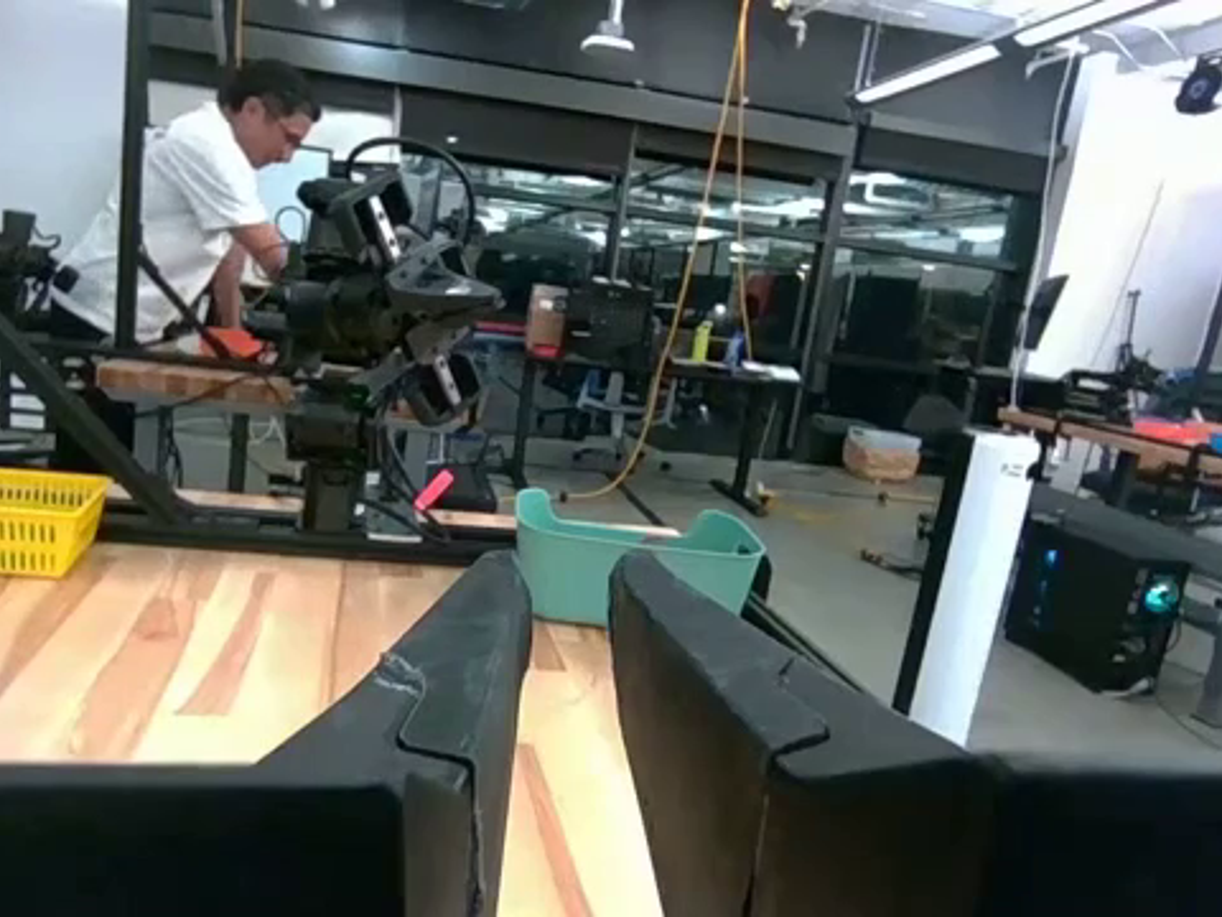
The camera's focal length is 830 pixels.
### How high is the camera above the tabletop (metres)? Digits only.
0.266

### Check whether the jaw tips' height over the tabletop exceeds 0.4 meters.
no

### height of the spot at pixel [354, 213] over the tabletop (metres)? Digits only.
0.298

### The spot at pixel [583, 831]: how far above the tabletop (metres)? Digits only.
0.000

